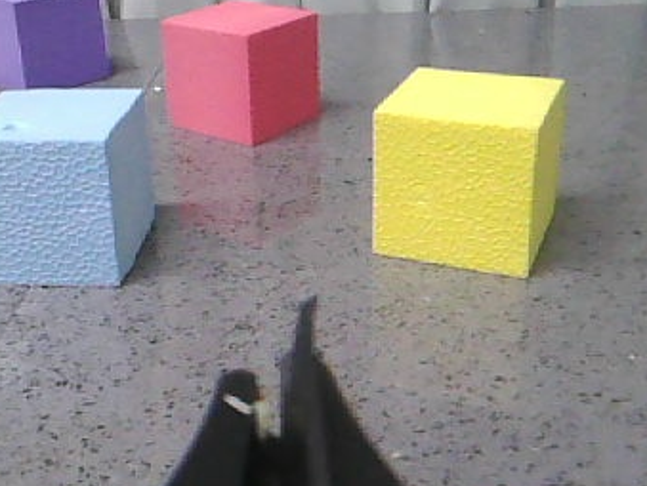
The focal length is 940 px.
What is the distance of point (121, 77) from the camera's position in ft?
1.995

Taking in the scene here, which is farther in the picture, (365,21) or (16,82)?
(365,21)

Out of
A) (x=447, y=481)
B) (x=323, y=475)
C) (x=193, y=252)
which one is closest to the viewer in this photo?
(x=323, y=475)

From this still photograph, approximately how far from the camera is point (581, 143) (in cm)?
48.1

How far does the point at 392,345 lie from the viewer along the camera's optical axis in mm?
314

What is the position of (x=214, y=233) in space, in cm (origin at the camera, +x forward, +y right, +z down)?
(39.4, -4.6, -0.4)

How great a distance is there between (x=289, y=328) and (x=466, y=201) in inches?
3.22

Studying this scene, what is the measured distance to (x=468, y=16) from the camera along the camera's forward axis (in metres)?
0.735

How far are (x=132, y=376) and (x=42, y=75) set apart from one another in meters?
0.324

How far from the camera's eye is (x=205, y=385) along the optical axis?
0.969 ft

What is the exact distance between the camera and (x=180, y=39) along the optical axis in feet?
1.593

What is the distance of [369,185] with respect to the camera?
1.435 feet

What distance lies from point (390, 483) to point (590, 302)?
0.267 meters

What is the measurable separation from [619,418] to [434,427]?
0.053 m

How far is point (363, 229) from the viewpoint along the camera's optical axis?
15.56 inches

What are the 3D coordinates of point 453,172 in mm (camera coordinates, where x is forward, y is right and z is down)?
(345, 47, -26)

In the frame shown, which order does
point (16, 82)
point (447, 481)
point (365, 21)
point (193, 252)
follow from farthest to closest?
point (365, 21) > point (16, 82) > point (193, 252) > point (447, 481)

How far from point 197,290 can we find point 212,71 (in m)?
0.168

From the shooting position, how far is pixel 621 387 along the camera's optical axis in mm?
294

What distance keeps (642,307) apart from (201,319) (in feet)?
0.500

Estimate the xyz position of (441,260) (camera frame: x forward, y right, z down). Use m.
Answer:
(0.363, 0.045, 0.006)

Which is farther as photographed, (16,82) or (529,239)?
(16,82)

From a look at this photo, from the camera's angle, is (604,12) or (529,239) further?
(604,12)
